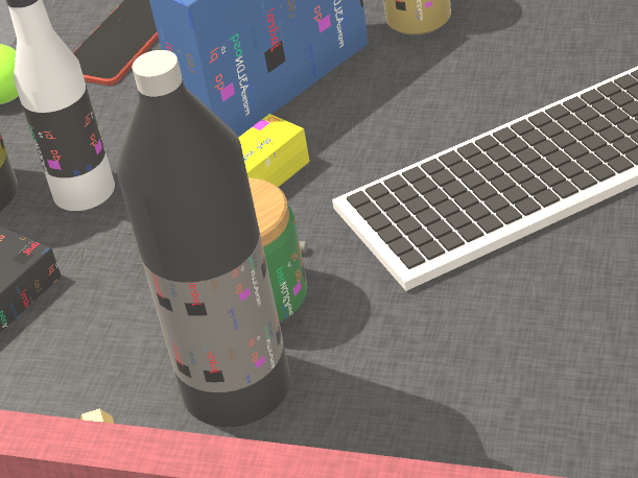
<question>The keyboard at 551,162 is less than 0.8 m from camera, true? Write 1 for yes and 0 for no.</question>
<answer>0</answer>
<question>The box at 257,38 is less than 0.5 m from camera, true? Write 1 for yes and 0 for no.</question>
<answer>0</answer>
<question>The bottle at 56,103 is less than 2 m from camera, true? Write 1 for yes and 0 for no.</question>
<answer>1</answer>
